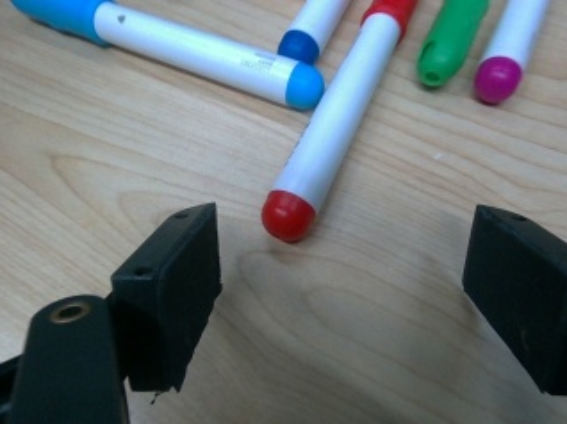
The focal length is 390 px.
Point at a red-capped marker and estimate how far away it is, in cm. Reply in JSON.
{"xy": [295, 200], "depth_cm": 10.7}
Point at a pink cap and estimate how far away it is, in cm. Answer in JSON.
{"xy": [500, 72], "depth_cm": 12.9}
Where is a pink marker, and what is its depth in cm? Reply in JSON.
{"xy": [516, 34], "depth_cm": 13.6}
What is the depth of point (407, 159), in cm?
12.9
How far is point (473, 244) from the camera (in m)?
0.090
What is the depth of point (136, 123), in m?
0.137
